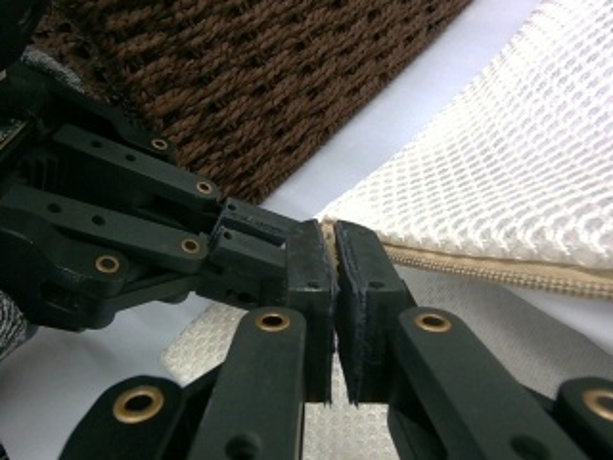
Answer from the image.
Between the tan zipper tape located at (497, 267) and pixel (535, 322), the distance is 7.5 centimeters.
The actual distance between pixel (10, 43) and pixel (456, 240) is close to 10.8 centimeters.
The distance between the lens and the tan zipper tape located at (497, 267) is 8.1 centimeters.
Measured from the camera, pixel (535, 322) is 14.1 centimeters away.
The depth at pixel (23, 27) is 9.4 centimeters.
